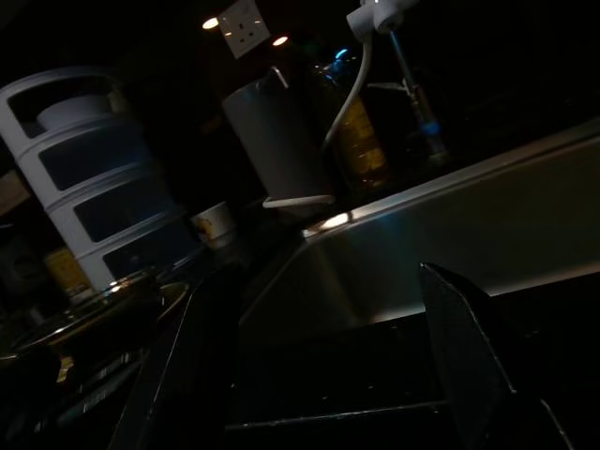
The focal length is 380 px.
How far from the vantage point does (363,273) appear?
2.066 feet

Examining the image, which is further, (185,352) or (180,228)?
(180,228)

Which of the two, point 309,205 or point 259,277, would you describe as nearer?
point 259,277

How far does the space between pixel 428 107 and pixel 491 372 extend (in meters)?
0.559

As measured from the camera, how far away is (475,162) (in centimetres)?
55.4

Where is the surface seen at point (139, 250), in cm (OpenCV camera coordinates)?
(-30.0, 6.1, 70.5)

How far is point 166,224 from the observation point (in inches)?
28.72

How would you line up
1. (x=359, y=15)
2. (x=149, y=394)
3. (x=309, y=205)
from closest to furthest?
(x=149, y=394)
(x=359, y=15)
(x=309, y=205)

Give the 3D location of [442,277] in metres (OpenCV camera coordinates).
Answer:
(0.035, 0.015, 0.095)

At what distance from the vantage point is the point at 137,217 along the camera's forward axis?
71.4 cm

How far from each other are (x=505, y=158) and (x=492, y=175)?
2.9cm

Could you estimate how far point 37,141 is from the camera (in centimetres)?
65.4

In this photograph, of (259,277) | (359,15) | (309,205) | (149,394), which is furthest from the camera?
(309,205)

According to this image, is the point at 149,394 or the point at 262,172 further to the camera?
the point at 262,172

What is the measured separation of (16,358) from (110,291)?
0.374ft

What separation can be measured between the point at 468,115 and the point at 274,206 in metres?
0.356

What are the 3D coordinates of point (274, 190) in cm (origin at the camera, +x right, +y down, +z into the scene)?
(-4.6, -4.8, 66.6)

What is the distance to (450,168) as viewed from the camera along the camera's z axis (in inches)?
22.76

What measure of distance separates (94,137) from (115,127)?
0.044 meters

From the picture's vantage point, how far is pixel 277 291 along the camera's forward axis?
1.720 feet

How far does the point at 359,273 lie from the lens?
0.632 m

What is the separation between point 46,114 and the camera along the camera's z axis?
0.695 meters

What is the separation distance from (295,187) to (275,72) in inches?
7.60
